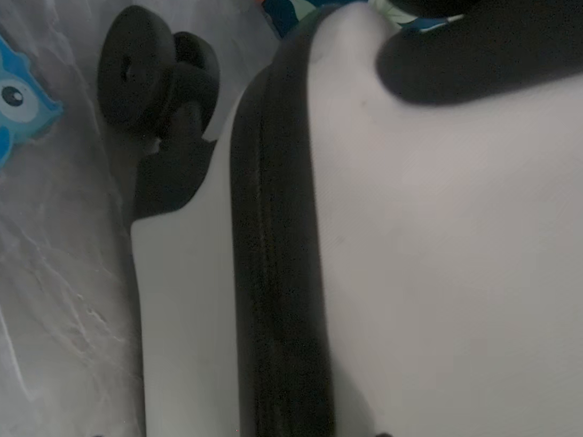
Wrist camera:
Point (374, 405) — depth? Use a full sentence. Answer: Point (374, 405) has a depth from the camera of 10.2 cm.
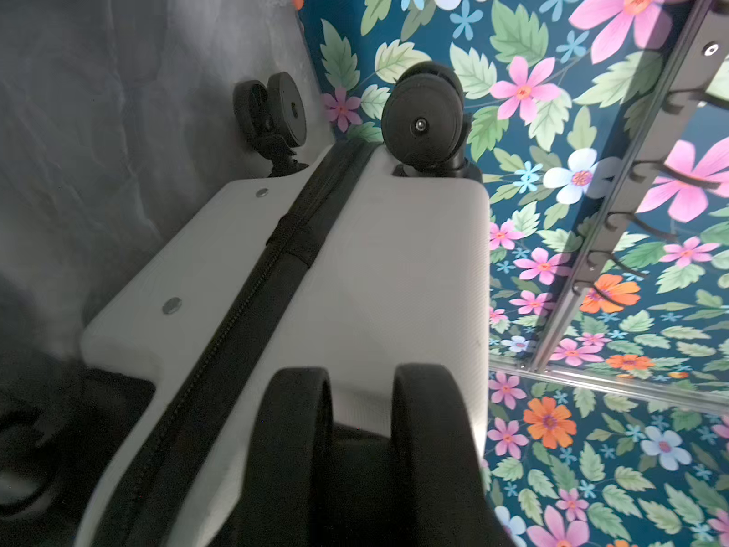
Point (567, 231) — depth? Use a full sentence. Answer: Point (567, 231) has a depth from the camera of 50.9 cm.
